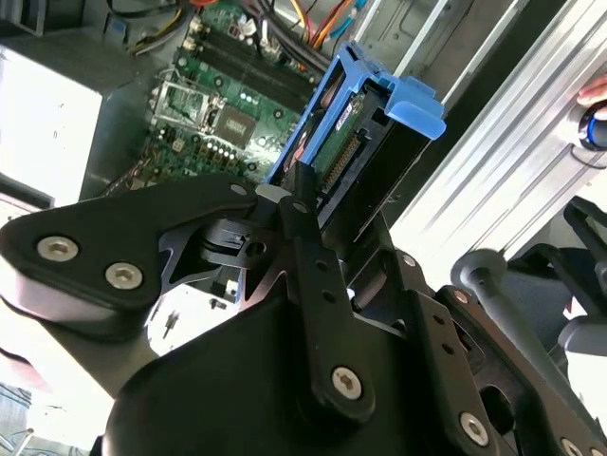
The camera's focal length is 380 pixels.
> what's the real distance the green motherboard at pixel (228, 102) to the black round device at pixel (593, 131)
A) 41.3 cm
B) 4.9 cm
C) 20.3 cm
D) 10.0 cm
A
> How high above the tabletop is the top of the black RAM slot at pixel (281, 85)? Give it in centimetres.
1.8 cm.
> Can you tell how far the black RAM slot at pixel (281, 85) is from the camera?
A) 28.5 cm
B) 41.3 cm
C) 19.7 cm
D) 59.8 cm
B
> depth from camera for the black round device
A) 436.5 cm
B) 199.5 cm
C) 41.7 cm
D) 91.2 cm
C
